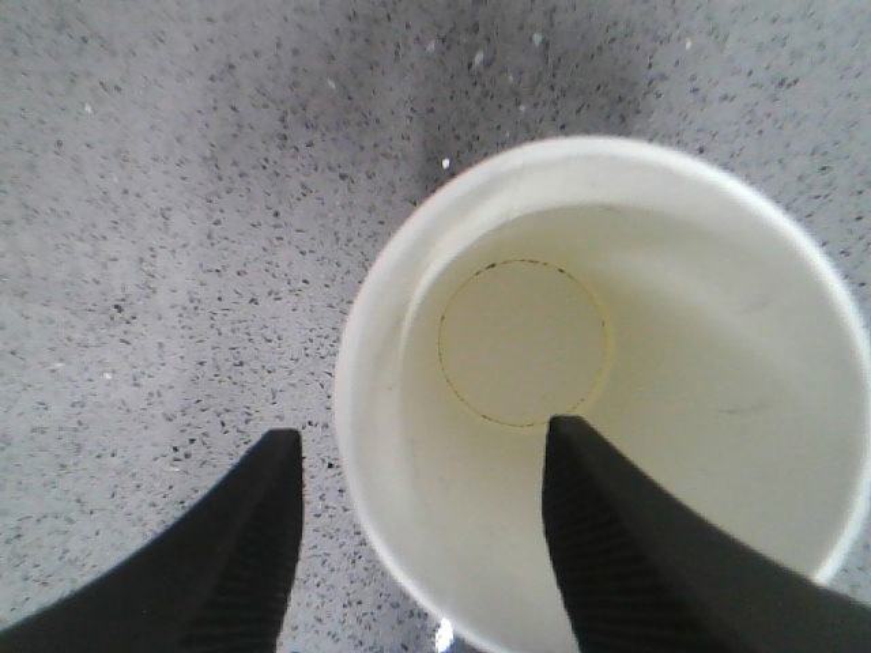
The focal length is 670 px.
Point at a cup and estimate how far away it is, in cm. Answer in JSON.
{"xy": [603, 279], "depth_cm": 20.2}
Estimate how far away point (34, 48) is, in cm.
25.4
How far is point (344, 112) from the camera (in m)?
0.246
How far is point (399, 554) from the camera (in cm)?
11.4
